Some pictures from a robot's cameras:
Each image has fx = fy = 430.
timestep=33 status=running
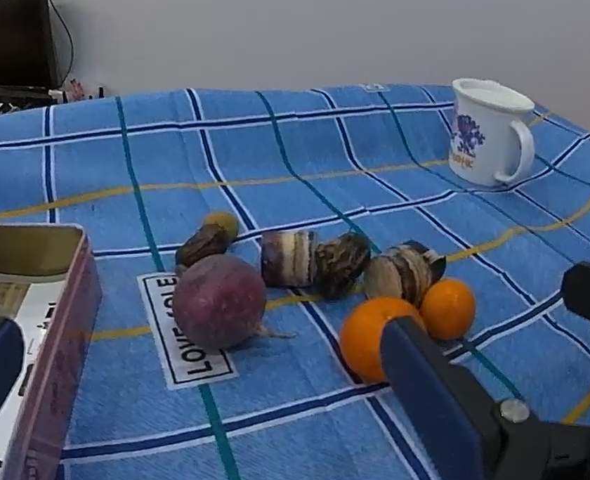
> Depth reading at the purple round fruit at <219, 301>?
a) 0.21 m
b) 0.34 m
a
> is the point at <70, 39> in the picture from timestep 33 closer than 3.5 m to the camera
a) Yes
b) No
a
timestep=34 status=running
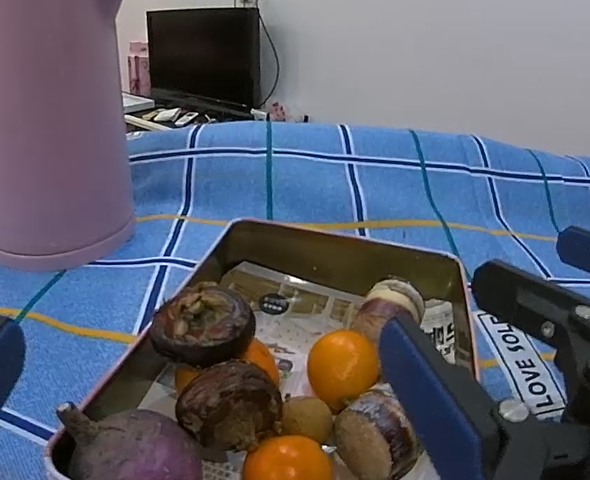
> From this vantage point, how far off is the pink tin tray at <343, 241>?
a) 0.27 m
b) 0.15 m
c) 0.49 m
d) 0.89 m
a
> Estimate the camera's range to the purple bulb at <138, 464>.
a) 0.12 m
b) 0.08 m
a
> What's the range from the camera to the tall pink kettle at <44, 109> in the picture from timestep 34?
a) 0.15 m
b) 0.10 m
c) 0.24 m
c
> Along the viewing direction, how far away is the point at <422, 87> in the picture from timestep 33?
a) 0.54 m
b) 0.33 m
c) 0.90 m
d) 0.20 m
a
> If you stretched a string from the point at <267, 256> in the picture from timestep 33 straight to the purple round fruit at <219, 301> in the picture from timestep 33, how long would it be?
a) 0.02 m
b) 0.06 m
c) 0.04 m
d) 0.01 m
b
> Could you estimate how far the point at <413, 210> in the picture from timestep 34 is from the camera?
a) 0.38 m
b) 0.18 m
a
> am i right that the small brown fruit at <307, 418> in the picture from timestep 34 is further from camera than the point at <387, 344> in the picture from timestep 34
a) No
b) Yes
b
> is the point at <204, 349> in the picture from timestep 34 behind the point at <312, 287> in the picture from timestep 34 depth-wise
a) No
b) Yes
a
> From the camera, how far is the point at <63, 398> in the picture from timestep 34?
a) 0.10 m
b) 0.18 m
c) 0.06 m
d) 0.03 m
b
